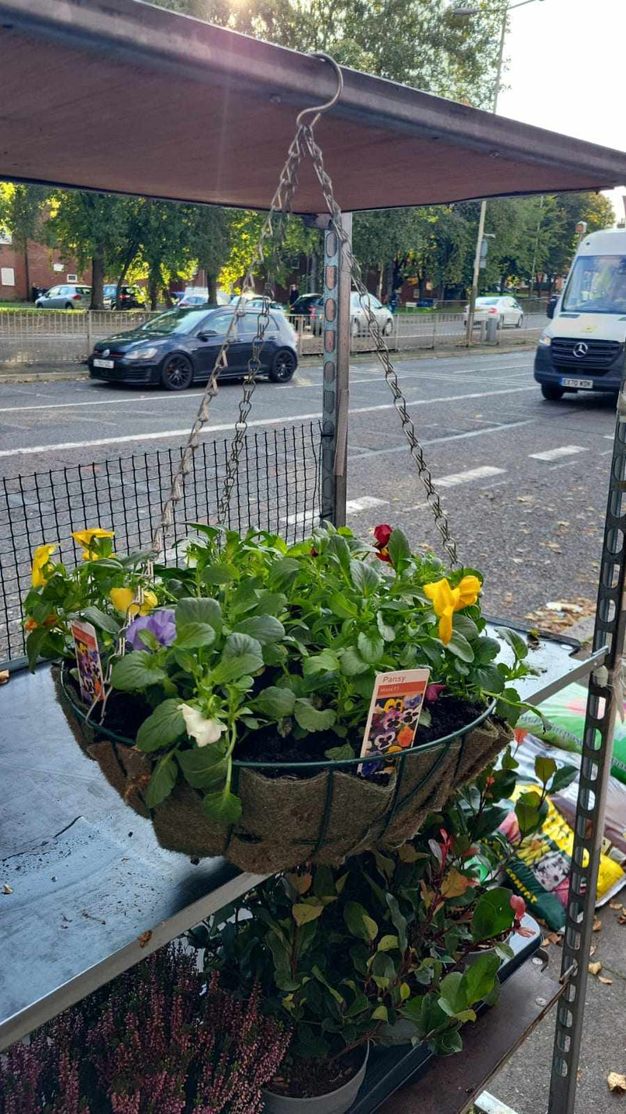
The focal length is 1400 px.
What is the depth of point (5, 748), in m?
1.346
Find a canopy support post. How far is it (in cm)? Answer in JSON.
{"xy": [334, 373], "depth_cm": 191.3}
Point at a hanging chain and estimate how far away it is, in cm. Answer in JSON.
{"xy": [384, 355], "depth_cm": 130.8}
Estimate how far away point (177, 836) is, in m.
1.025
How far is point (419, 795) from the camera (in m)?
1.063
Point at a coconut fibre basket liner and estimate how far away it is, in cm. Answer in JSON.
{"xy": [295, 802], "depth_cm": 99.1}
